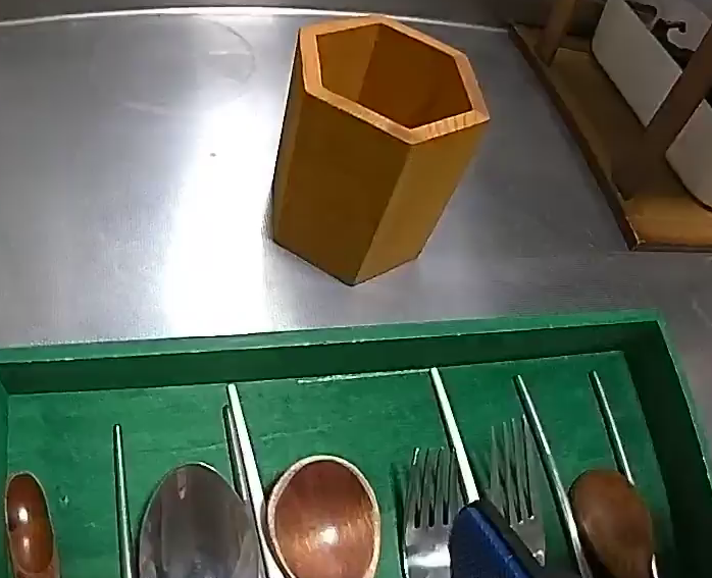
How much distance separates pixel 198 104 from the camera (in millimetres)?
363

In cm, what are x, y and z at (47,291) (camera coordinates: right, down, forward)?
(-14.5, 0.0, 27.2)

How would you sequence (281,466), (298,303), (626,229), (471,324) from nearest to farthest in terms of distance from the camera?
(281,466) → (471,324) → (298,303) → (626,229)

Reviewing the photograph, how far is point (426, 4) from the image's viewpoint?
46.7 cm

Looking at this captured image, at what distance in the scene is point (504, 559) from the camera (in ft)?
0.30

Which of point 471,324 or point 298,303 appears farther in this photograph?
point 298,303

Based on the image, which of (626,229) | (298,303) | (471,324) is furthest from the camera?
(626,229)

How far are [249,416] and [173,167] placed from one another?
15.4cm

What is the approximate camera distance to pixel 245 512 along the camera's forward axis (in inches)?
8.46

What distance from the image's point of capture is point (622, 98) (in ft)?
1.58

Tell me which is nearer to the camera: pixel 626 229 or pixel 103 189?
pixel 103 189

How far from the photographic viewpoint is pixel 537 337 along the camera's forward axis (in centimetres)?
28.7

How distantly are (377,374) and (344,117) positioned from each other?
0.11m

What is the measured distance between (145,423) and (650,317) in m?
0.25

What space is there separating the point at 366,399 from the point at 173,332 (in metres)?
0.09

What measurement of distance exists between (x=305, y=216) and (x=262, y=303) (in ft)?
0.15

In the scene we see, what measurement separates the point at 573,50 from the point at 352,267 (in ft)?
1.13

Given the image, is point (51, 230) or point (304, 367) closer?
point (304, 367)

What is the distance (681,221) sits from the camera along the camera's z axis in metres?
0.41

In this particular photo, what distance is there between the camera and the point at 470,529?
4.13 inches

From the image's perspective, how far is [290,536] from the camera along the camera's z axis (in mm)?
221

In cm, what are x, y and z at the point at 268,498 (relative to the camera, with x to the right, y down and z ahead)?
(-3.2, 8.2, 23.6)

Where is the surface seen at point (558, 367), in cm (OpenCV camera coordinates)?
(10.5, 3.8, 30.9)
